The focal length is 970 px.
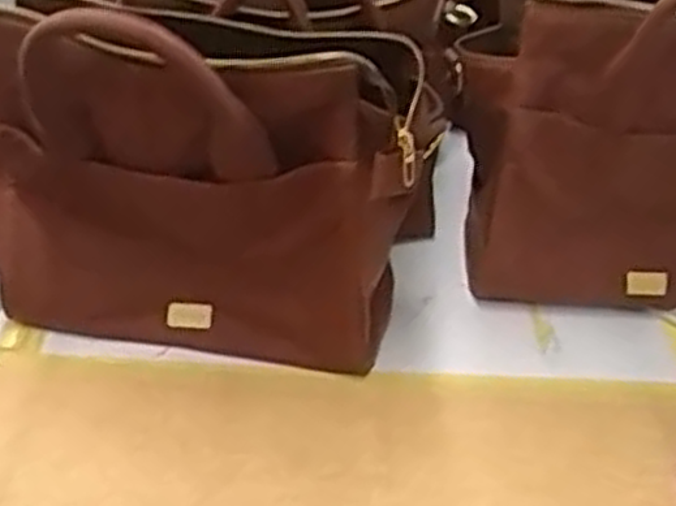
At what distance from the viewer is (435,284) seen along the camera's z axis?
2.297 ft

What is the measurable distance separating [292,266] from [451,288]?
0.154 metres

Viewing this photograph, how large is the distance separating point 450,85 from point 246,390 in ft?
0.793

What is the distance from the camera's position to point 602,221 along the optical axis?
0.652 meters

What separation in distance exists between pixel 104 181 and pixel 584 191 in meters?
0.305

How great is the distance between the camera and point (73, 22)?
517mm

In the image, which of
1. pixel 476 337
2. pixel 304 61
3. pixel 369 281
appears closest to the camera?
pixel 304 61

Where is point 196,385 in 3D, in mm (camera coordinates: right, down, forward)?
(-87, 82, 597)

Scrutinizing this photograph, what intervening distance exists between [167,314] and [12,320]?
97 mm

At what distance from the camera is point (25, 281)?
0.624 meters

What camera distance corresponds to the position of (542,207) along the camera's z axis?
65.2 cm

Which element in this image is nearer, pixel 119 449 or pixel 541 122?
pixel 119 449

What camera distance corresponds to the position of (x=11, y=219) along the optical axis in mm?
616

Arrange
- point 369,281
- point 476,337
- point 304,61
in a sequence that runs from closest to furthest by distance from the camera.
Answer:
1. point 304,61
2. point 369,281
3. point 476,337

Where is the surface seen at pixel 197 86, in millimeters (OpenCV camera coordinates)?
(-71, -84, 510)

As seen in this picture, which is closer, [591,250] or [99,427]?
[99,427]

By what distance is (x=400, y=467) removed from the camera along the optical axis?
0.546 metres

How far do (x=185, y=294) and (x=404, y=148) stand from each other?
175 millimetres

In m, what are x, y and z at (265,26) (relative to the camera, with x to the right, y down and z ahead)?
(-0.042, -0.130, 0.580)

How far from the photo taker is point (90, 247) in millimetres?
622

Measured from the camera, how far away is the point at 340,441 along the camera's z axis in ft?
1.841

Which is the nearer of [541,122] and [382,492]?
[382,492]

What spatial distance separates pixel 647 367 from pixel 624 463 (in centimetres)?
9.5
